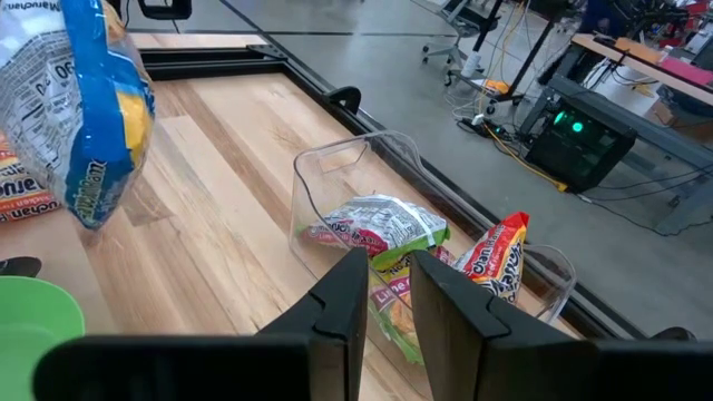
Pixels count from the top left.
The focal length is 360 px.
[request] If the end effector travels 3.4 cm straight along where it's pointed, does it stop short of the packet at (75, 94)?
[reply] Yep.
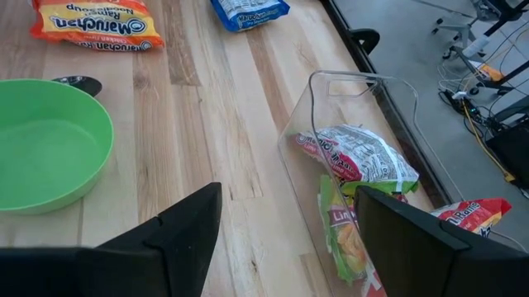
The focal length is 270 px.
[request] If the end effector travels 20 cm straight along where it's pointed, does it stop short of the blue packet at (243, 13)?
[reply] Yep.
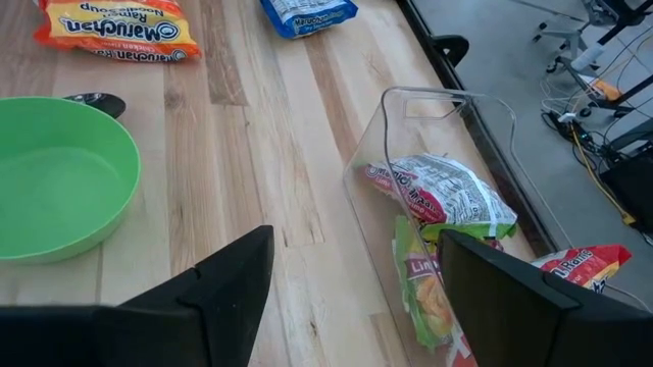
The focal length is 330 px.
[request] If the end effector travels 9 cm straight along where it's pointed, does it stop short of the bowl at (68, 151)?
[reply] Yep.
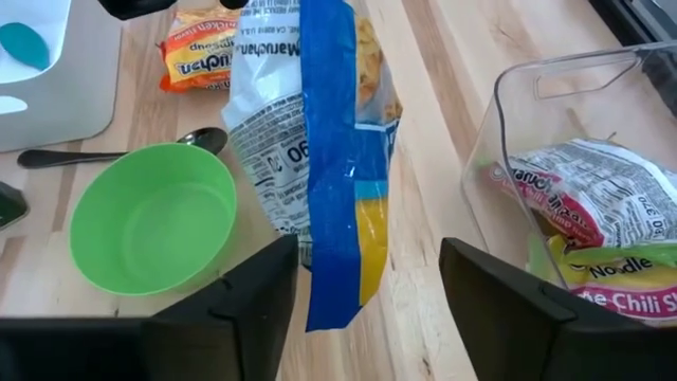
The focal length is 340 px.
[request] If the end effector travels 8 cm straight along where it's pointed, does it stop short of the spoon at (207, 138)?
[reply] Yep.
